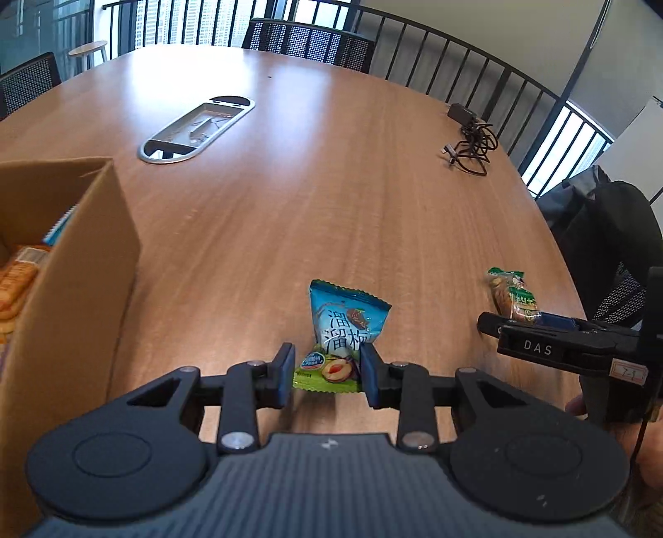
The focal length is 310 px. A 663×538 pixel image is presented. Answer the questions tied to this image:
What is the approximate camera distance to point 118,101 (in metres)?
0.396

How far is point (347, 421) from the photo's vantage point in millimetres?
181

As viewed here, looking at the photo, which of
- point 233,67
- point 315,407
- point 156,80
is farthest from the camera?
point 233,67

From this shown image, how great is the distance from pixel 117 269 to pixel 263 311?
10.7 centimetres

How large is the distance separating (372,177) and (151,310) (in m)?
0.294

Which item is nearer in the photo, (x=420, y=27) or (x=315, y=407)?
(x=315, y=407)

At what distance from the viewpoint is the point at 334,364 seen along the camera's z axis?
0.148m

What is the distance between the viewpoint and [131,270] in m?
0.175

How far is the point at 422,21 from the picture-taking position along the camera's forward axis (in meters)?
1.121

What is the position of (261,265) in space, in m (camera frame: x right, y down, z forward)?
(-0.054, -0.011, 0.245)

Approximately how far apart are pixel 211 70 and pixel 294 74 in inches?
7.73

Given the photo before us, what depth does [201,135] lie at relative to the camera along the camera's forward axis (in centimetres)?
35.5

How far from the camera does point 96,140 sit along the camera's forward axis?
311 mm

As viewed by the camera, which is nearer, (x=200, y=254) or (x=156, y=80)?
(x=200, y=254)

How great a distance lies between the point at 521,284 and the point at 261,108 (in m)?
0.451

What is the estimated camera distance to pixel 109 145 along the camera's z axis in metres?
0.307

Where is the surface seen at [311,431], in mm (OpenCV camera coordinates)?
(-10, 93, 172)

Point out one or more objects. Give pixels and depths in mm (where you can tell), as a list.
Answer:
- silver oval cable hatch (197,128)
- open cardboard box (70,265): 104 mm
